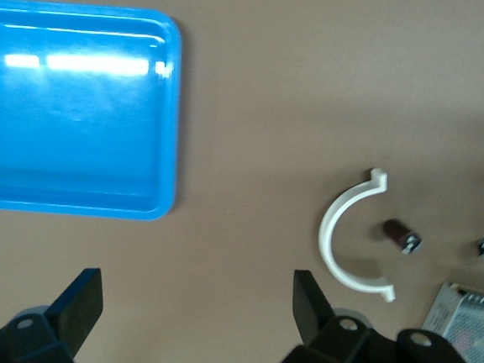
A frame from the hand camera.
[request] To aim at the blue tray seen at 62,92, where should the TCP go, across and up or down (inches)? Reply in plain English.
[reply] 7.6 inches to the left and 5.3 inches up, then it's aligned.
[request] how far ahead along the gripper direction is the blue tray seen at 62,92
Give it in inches. Reply in plain English.
[reply] Still 10.8 inches.
